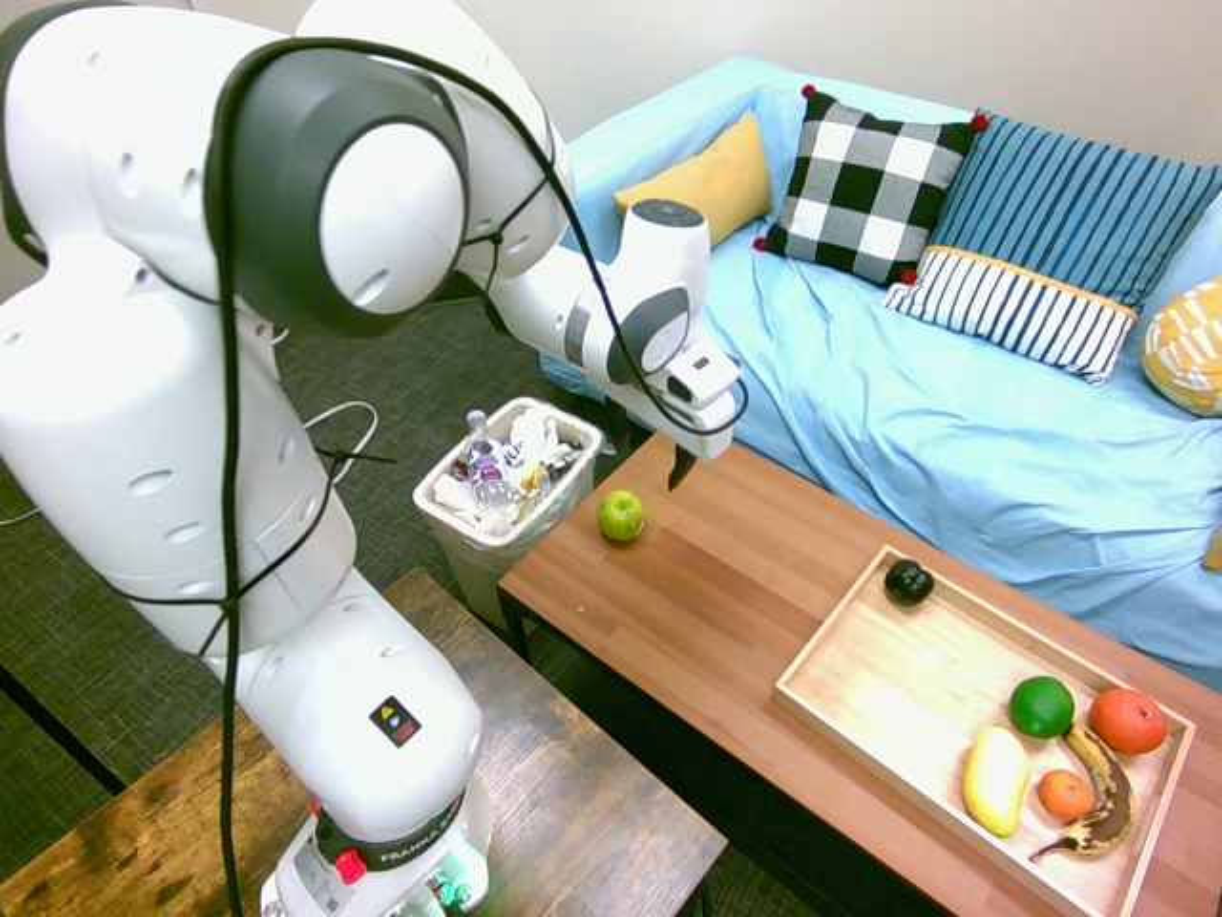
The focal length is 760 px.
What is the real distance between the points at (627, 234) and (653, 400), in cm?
20.5
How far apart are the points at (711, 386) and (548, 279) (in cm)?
19.8
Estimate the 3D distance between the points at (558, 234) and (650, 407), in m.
0.39
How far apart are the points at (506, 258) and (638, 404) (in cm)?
40.6
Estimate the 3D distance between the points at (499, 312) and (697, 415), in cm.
22.6
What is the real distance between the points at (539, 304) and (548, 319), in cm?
1.7
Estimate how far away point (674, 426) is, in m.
0.83
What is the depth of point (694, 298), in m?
0.73
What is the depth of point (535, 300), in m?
0.69
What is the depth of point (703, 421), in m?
0.78
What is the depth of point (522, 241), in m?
0.46
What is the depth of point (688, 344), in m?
0.77
